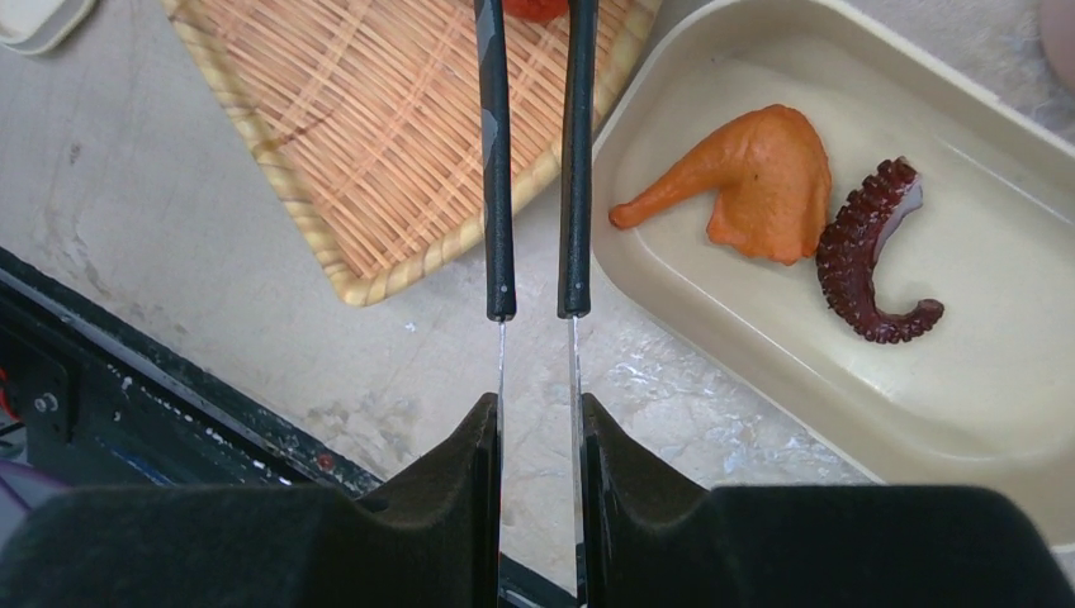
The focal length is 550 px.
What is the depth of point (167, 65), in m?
0.274
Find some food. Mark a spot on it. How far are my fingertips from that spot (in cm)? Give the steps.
Where the fingertips would meet: pixel (540, 409), depth ~ 14.8 cm
Food: pixel (759, 158), depth ~ 17.3 cm
Ahead = object depth - fingertip depth = 17.3 - 14.8 = 2.5 cm
Right of the fingertips ~ 6.9 cm
Down from the fingertips ~ -7.4 cm
Straight-line distance = sqrt(ahead**2 + right**2 + down**2) = sqrt(2.5**2 + 6.9**2 + (-7.4)**2) = 10.4 cm
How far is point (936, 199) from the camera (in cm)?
18.0
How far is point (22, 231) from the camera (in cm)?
35.1
